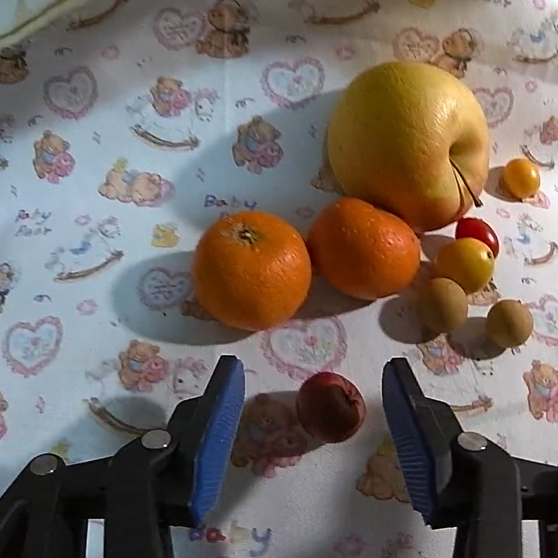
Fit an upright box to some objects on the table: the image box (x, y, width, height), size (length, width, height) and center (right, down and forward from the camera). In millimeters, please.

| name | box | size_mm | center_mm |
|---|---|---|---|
| dark red round fruit | [296, 372, 70, 71] | [24, 21, 22] | [17, 49, 135] |
| yellow cherry tomato | [434, 238, 61, 57] | [28, 18, 28] | [87, -2, 172] |

